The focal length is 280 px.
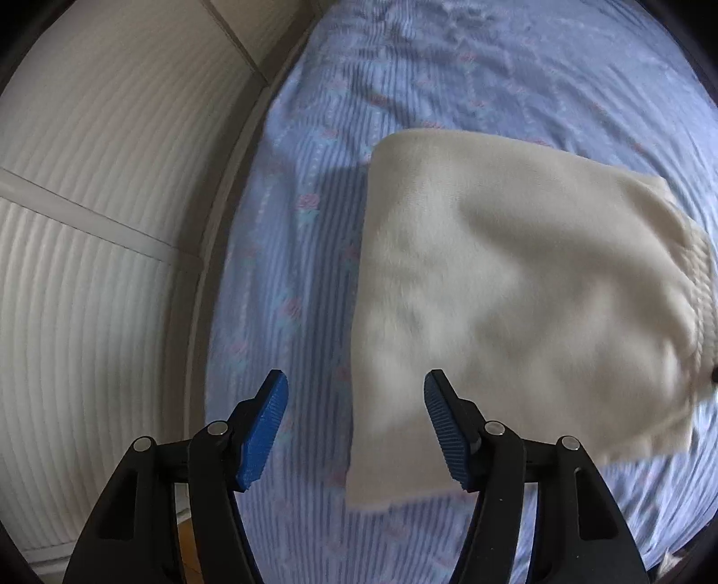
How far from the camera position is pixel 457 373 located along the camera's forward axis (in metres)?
0.147

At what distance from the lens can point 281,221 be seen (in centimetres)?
22.2

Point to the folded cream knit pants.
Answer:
(516, 287)

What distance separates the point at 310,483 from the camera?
0.593 feet

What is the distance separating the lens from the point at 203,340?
29.05 inches

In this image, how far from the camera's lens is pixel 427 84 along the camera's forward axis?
215mm

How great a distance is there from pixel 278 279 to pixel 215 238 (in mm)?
714

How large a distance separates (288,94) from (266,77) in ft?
3.296

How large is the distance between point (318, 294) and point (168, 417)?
29.85 inches

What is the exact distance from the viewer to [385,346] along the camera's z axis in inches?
5.98

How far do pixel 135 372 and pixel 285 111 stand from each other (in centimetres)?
68.0

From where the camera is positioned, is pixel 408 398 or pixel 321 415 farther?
pixel 321 415

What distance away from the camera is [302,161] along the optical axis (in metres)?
0.229

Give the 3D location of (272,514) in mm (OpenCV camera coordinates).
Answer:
(-74, 184, 181)

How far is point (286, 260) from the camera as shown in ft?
0.700

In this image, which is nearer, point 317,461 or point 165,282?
point 317,461

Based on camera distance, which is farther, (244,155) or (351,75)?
(244,155)

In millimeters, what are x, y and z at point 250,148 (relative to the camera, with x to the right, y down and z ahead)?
(-399, -575, 856)
